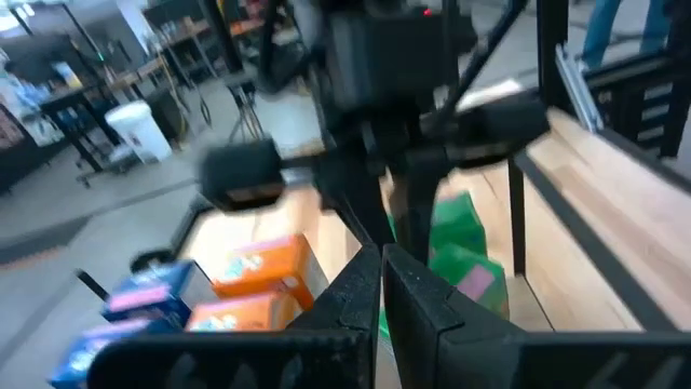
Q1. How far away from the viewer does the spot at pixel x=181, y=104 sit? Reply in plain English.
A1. It's about 510 cm away.

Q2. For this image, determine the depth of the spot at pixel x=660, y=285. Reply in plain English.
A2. I'd say 32 cm.

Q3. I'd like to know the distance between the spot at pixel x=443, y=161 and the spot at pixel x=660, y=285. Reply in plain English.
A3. Straight line: 30 cm.

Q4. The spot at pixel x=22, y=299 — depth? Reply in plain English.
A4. Approximately 246 cm.

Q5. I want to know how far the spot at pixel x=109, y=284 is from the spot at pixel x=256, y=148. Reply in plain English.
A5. Around 267 cm.

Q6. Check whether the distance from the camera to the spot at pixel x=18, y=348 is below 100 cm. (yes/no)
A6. No.

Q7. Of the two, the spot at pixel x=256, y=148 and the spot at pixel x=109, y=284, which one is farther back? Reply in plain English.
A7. The spot at pixel x=109, y=284 is farther.

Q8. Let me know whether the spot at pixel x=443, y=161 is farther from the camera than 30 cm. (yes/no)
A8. No.

